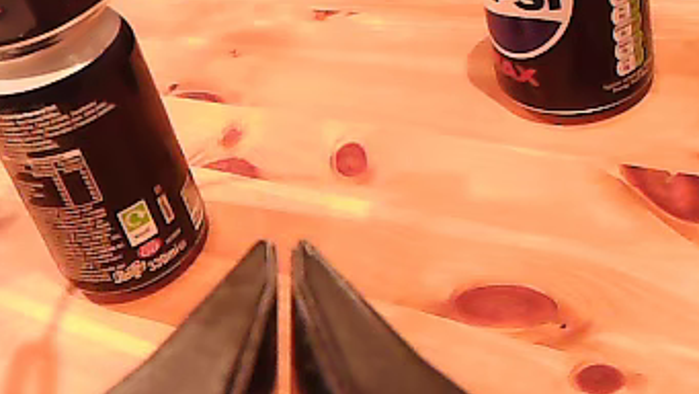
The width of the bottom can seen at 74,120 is 6.1 cm.
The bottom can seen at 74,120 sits 32.5 cm from the camera.
